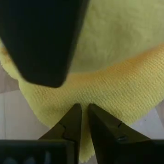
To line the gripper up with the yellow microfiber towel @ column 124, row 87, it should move 1.2 inches right and 0.6 inches up.
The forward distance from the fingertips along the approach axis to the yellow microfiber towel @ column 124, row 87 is 0.2 inches.
